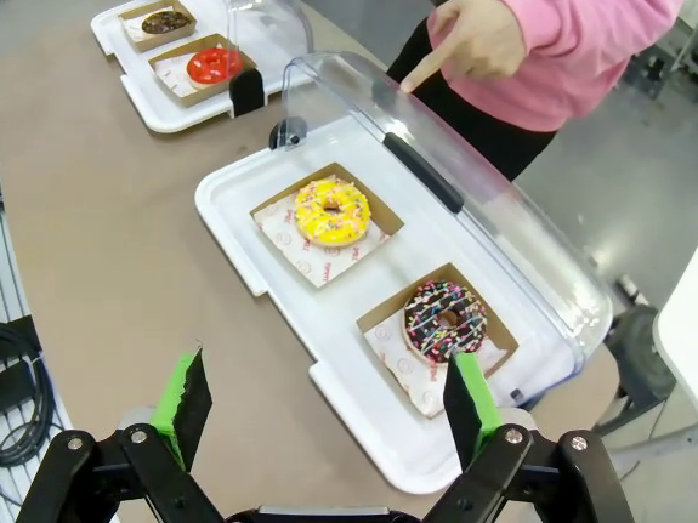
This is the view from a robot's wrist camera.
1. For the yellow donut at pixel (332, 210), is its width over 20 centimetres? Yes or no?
no
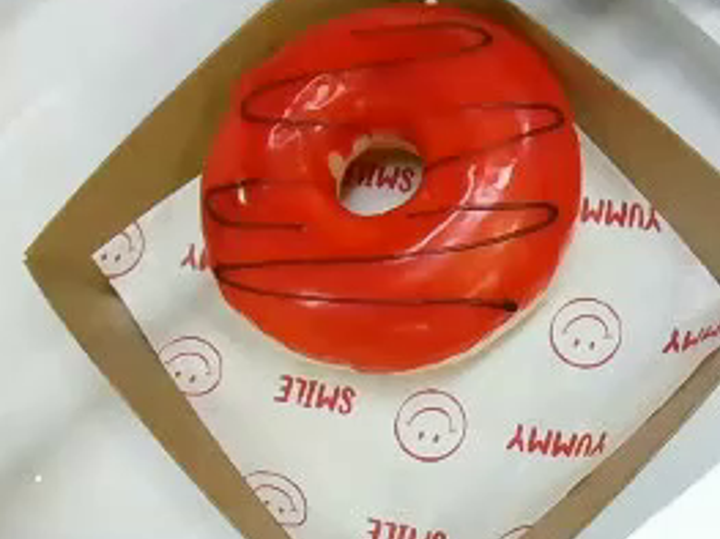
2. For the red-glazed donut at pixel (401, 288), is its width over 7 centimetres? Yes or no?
yes
